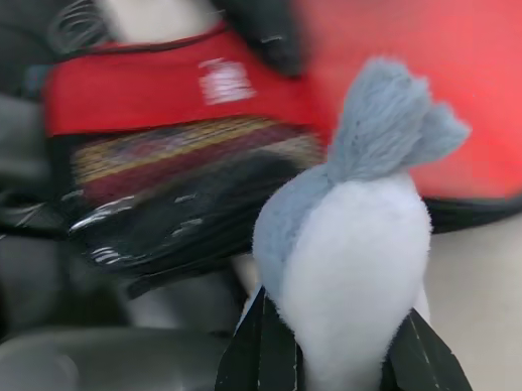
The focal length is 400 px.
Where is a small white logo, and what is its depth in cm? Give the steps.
Position in the image: (226, 85)
Edges: (202, 85), (246, 75)
Span in the image = sqrt((246 - 202)^2 + (85 - 75)^2) = 45 px
Actual span ≈ 2.2 cm
Depth = focal length * actual span / span in the image = 400 * 2.2 / 45 = 19.6 cm
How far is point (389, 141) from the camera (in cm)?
6.3
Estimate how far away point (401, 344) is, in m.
0.066
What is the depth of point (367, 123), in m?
0.064
